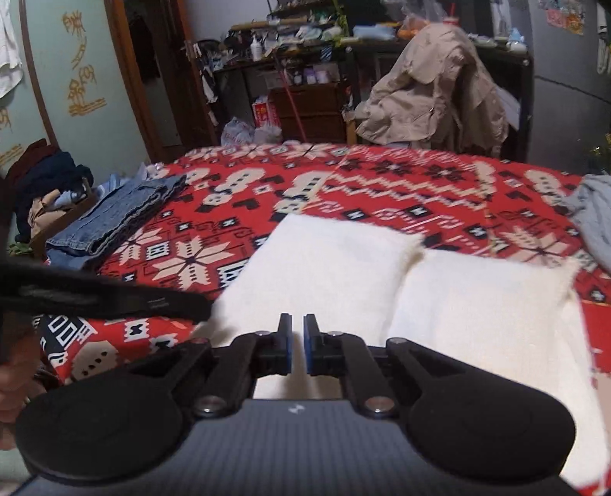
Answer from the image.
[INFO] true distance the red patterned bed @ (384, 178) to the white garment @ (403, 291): 238 millimeters
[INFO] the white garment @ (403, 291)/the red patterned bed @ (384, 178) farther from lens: the red patterned bed
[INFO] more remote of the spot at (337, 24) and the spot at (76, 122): the spot at (337, 24)
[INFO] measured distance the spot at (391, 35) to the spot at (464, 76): 644 millimeters
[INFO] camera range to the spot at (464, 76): 707 millimeters
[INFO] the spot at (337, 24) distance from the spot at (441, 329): 1874 millimeters
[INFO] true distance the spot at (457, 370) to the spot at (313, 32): 1923 millimeters
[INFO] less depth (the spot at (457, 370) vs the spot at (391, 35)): the spot at (457, 370)
